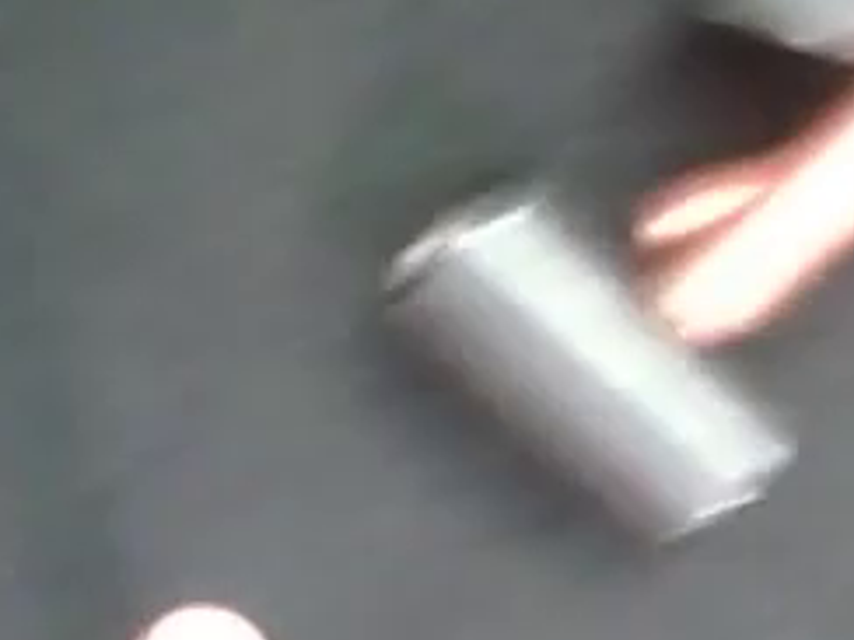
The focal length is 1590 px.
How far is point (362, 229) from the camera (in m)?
0.170
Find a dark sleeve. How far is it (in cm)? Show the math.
Pixel: (572, 368)
Edge pixels: (436, 223), (723, 515)
Apparent size = sqrt((723 - 436)**2 + (515 - 223)**2) = 409 px
True size ~ 4.2 cm
Depth = focal length * true size / apparent size = 1590 * 4.2 / 409 = 16.3 cm
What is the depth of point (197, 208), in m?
0.171
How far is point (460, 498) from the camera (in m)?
0.180
